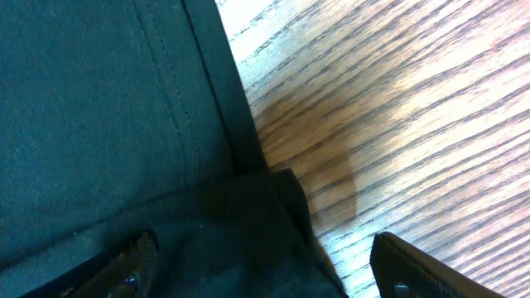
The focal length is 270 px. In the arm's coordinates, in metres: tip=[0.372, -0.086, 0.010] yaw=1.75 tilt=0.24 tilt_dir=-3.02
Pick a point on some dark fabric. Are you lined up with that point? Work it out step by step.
Dark fabric: at (230, 228)
Going straight down, the gripper lands at: (261, 223)
Error right in the picture ≈ -0.013 m
Error up in the picture ≈ -0.002 m
Picture right, in the arm's axes = (cos(yaw), sin(yaw)) = (cos(1.75), sin(1.75)) = (-0.178, 0.984)
Picture up, in the arm's axes = (-sin(yaw), cos(yaw)) = (-0.984, -0.178)
Move = error right × picture right + error up × picture up = -0.013 × (-0.178, 0.984) + (-0.002) × (-0.984, -0.178) = (0.004, -0.012) m
Target = tip + move = (0.372, -0.086) + (0.004, -0.012) = (0.376, -0.098) m
Length of the move = √(0.004² + (-0.012)²) = 0.013 m
Lined up (within 0.02 m)? 0.013 < 0.02, so yes
